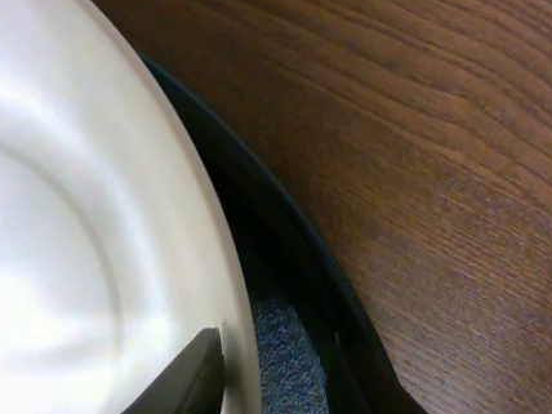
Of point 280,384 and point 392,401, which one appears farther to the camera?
point 280,384

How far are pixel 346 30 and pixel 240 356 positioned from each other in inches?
3.57

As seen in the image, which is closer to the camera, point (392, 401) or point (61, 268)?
point (392, 401)

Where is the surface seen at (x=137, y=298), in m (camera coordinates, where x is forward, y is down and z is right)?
(0.117, 0.026, -0.039)

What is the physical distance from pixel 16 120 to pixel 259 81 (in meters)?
0.068

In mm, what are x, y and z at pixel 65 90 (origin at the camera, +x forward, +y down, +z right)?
(110, -31, -56)

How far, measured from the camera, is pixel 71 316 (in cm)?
12.1

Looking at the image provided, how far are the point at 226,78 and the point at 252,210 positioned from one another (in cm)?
3.8

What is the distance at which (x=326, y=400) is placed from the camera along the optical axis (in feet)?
0.378

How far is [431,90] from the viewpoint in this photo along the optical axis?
0.378 ft

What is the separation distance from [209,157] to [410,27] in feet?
0.218

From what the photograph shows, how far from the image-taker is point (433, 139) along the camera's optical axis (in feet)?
0.379

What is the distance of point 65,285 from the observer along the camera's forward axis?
0.120 meters

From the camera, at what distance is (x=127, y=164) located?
0.111 metres

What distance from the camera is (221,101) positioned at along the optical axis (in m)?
0.118

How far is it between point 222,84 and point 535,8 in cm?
8.9

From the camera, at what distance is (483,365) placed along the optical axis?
117 millimetres

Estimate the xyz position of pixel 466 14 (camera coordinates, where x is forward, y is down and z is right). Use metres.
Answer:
(0.114, -0.053, 0.053)

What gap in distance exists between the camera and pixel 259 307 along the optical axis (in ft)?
0.385

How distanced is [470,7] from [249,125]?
69 mm
